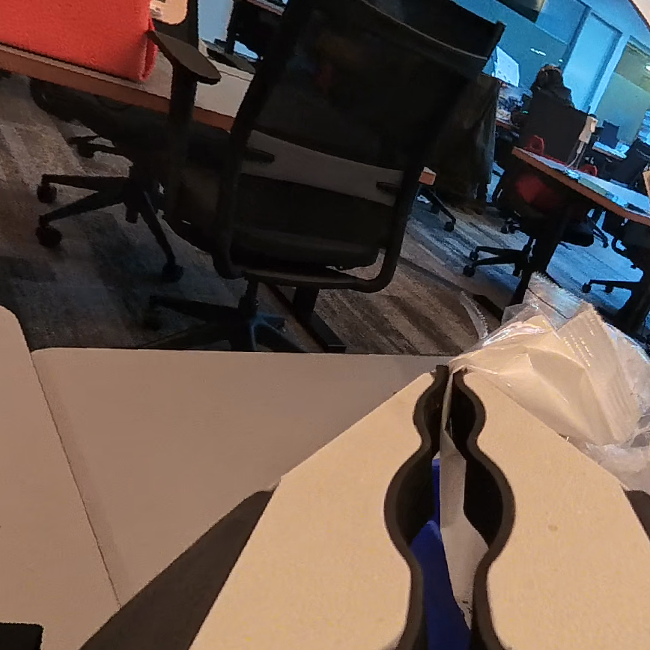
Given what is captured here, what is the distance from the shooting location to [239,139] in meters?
1.31

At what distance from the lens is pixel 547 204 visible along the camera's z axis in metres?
3.23

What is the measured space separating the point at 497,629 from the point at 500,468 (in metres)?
0.03

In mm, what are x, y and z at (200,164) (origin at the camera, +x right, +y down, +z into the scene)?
(-243, -332, 1499)

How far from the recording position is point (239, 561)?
0.08 meters

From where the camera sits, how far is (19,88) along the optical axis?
3.83 meters

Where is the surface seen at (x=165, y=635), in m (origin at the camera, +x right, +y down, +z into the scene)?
(-0.019, 0.037, 0.072)

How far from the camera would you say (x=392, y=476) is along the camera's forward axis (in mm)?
95

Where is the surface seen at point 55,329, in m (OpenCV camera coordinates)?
(-0.697, 0.038, 1.861)

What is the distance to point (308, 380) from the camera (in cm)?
52.7

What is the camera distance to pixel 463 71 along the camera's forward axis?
51.63 inches

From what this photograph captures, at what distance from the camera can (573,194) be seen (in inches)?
108.06

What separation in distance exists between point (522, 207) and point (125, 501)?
3295 mm

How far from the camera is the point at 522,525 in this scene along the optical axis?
0.264ft
